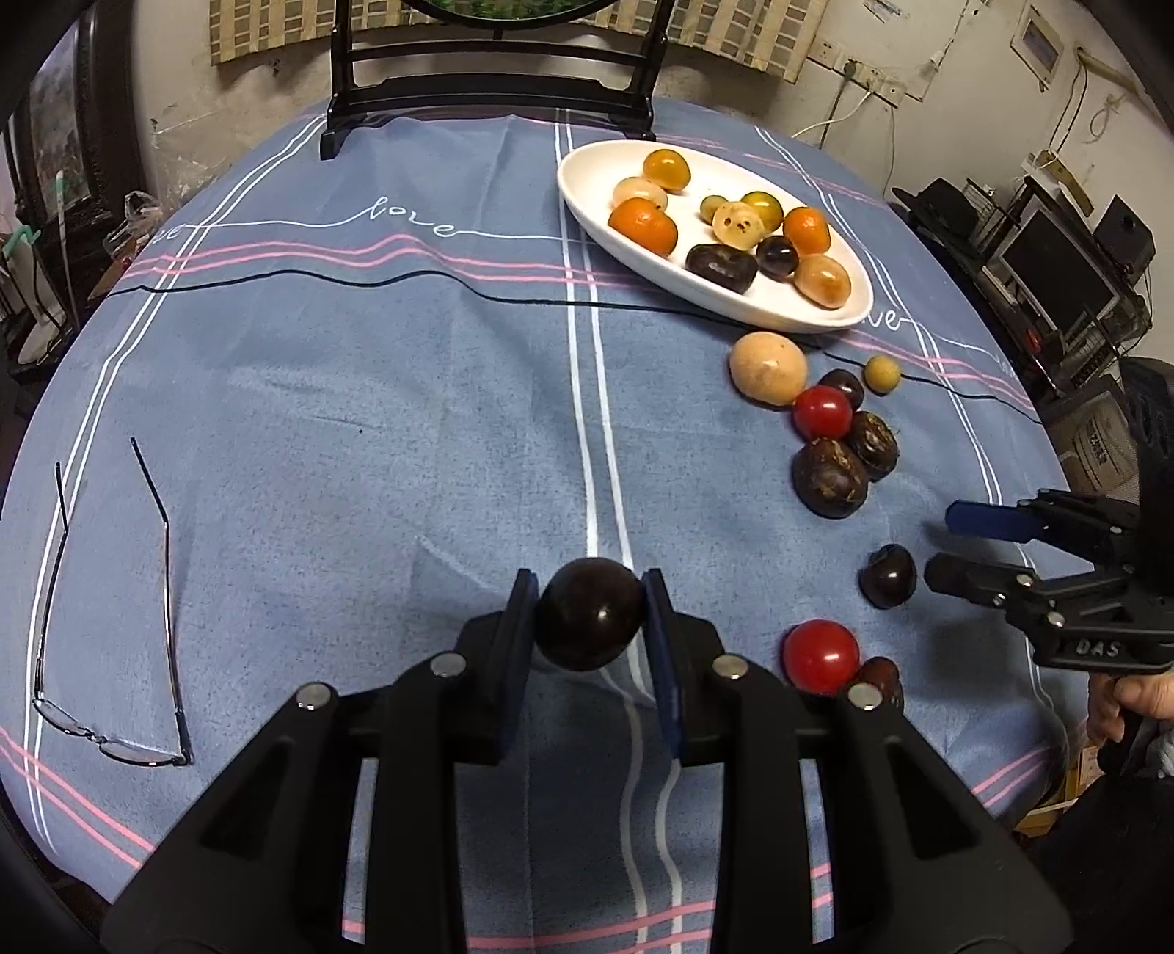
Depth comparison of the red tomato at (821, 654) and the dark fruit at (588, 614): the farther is the red tomato.
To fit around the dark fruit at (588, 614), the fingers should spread 2.5 cm.
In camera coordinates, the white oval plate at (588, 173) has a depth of 30.2 cm.
